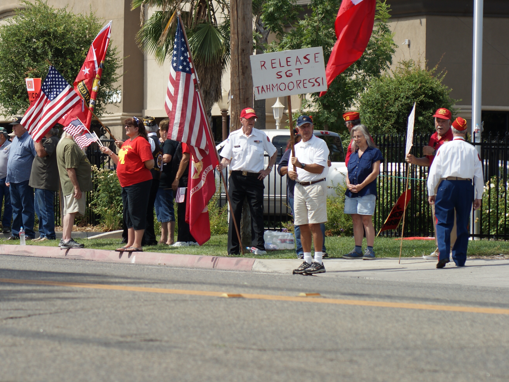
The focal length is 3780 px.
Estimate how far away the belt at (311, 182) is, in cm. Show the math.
Endpoints: (296, 183), (325, 179)
Physical size ≈ 33.1 cm
Size in the image = √((325 − 296)² + (183 − 179)²) = 29 px
Distance from the camera = focal length × physical size ÷ size in the image = 3780 × 33.1 ÷ 29 = 4314.4 cm
